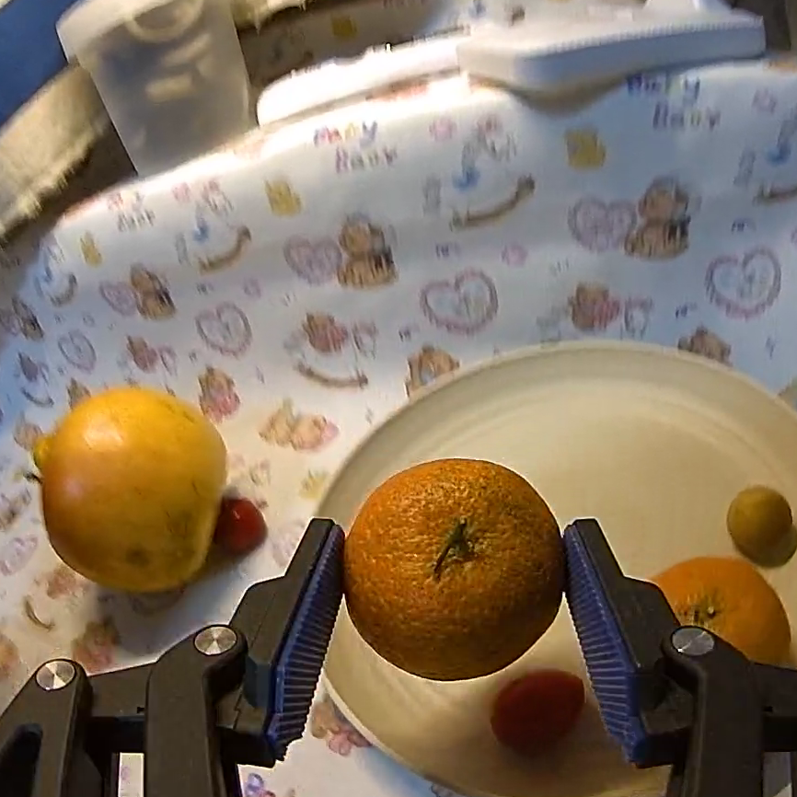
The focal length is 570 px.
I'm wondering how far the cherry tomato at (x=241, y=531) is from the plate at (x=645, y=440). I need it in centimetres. It's about 17.6 centimetres.
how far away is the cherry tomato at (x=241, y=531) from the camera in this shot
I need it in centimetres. The depth is 22.6 centimetres.
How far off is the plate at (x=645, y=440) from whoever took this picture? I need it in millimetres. Close to 223 millimetres.
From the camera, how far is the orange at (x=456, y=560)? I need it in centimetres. Roughly 10.3 centimetres.
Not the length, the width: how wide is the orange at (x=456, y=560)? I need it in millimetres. Close to 44 millimetres.
